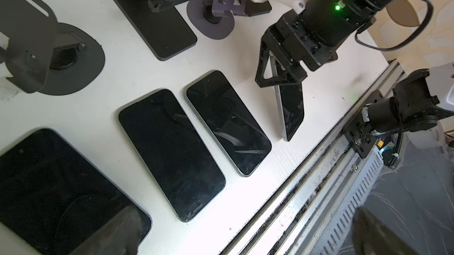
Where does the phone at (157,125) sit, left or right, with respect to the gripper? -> left
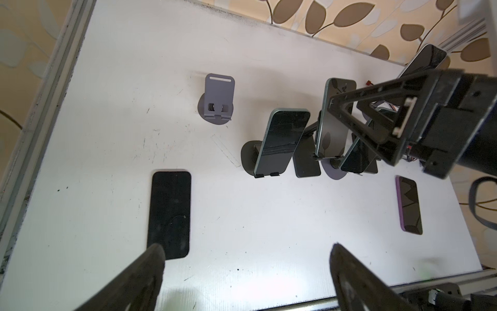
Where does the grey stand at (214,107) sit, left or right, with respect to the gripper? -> left
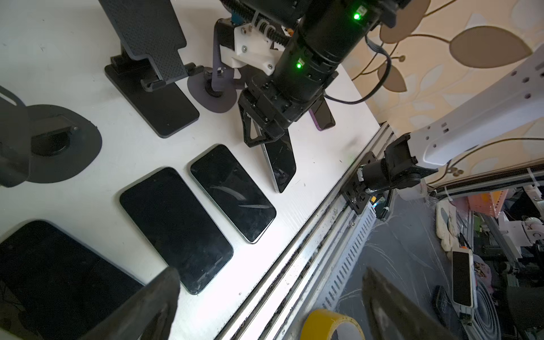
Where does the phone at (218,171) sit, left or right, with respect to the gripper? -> left
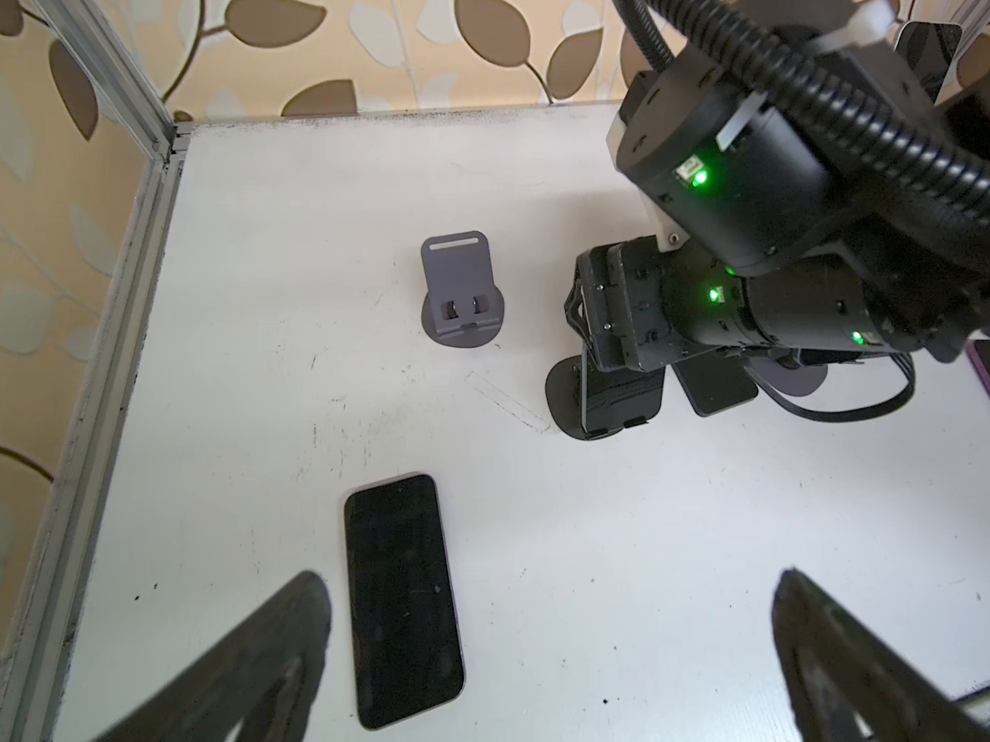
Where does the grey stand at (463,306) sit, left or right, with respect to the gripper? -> left
